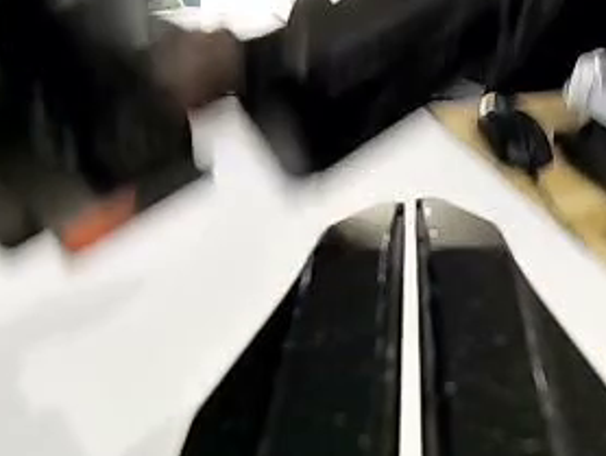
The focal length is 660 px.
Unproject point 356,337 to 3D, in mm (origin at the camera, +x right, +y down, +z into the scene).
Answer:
(5, 11, 66)

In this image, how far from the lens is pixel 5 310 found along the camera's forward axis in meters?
0.380

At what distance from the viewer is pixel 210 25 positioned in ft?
0.552

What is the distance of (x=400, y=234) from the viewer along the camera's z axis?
3.25 inches

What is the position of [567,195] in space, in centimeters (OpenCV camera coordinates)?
(23.7, -2.8, 56.7)

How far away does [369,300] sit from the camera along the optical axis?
0.070m

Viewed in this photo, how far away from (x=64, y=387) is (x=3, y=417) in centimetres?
2.7

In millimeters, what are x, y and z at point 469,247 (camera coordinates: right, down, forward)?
(19, 2, 75)

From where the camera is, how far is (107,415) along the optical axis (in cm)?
34.0

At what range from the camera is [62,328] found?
0.376 metres

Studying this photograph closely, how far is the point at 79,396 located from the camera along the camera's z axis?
1.133ft

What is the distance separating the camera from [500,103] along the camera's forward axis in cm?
62.7

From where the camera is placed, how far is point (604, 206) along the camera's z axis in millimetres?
562
